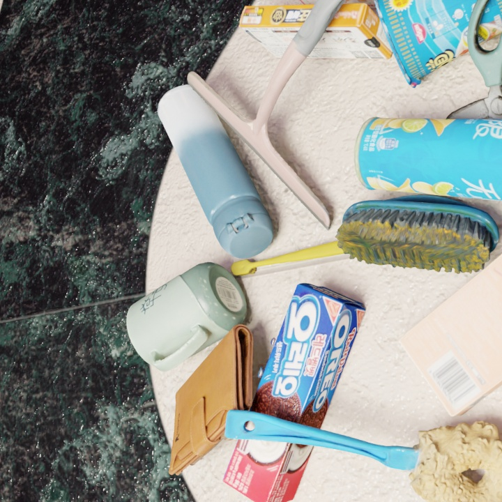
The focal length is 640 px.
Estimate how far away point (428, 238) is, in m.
0.548
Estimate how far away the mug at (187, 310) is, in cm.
67.2
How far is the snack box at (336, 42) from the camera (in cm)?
67.4
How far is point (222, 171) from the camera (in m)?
0.682
